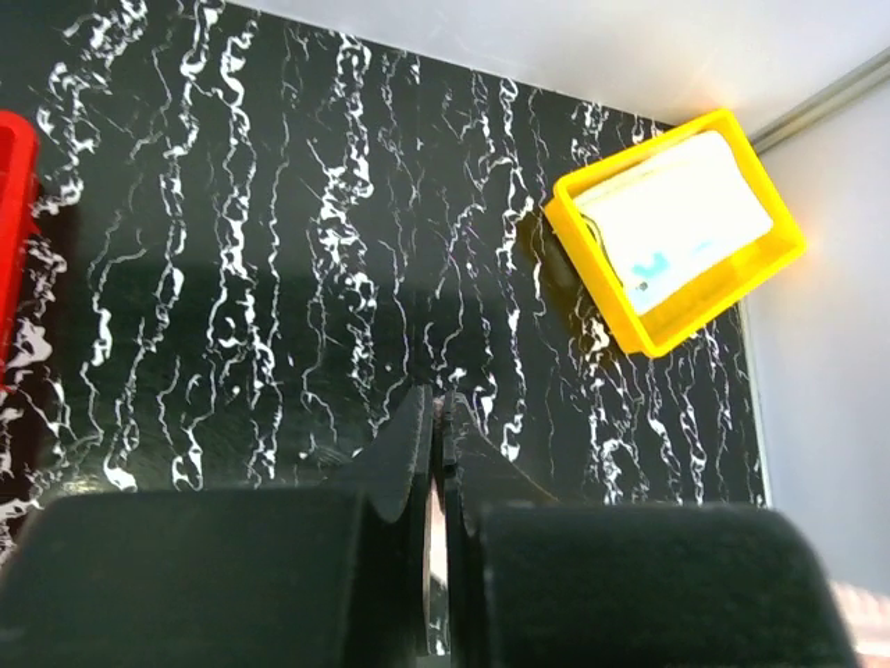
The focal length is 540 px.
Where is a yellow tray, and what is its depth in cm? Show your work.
Pixel: (657, 333)
Endpoints: (630, 148), (722, 310)
Apparent size = √((722 - 630)² + (310 - 148)²) = 186 px
Physical size ≈ 24.5 cm
Distance = focal length · physical size / apparent size = 540 · 24.5 / 186 = 71.1 cm
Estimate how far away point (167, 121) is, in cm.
55.6
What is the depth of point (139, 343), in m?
0.502
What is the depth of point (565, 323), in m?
0.685
